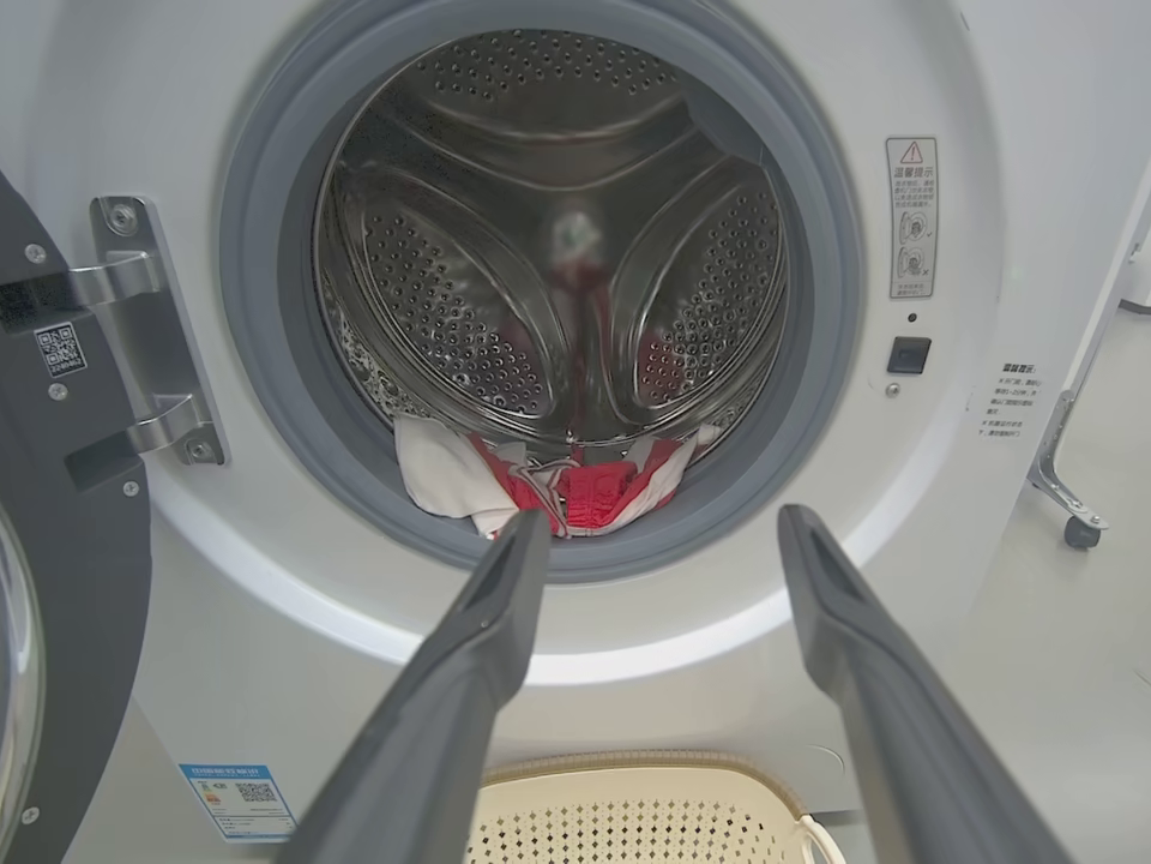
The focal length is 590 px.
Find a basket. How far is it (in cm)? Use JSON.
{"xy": [649, 805], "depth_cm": 46.2}
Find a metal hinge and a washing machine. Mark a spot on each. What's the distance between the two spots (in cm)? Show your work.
Metal hinge: pixel (121, 286), depth ≈ 26.0 cm
Washing machine: pixel (249, 316), depth ≈ 29.5 cm
Offset across the image ≈ 3.8 cm
Depth offset = 29.5 − 26.0 = 3.5 cm
Straight-line distance = √(offset across the image² + depth offset²) = √(3.8² + 3.5²) = 5.2 cm
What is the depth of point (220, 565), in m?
0.349
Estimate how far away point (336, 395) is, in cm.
33.5
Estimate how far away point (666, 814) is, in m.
0.463
